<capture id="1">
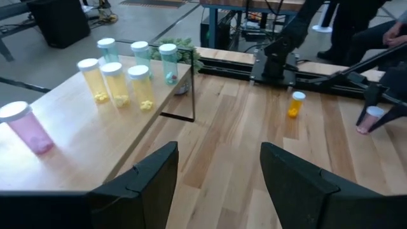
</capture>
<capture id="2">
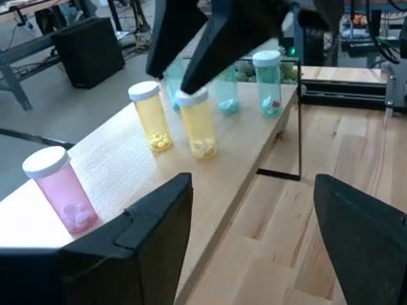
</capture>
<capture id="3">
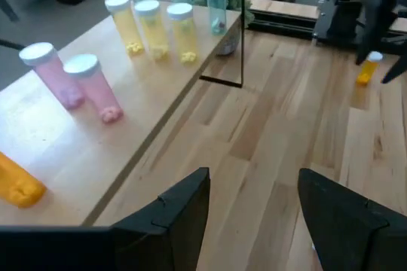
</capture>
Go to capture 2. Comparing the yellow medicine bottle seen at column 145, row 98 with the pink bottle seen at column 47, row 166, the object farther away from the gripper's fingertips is the yellow medicine bottle.
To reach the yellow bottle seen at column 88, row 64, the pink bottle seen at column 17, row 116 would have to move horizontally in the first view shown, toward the right.
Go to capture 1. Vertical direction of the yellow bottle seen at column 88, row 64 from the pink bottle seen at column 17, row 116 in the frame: up
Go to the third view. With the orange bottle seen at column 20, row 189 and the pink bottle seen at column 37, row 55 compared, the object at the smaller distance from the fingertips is the orange bottle.
